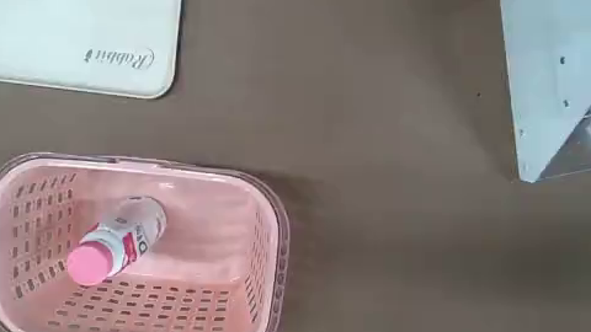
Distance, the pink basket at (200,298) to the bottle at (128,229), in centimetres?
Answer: approx. 16.1 cm
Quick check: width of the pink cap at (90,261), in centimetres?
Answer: approx. 4.2 cm
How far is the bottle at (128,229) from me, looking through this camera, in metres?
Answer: approx. 0.494 m
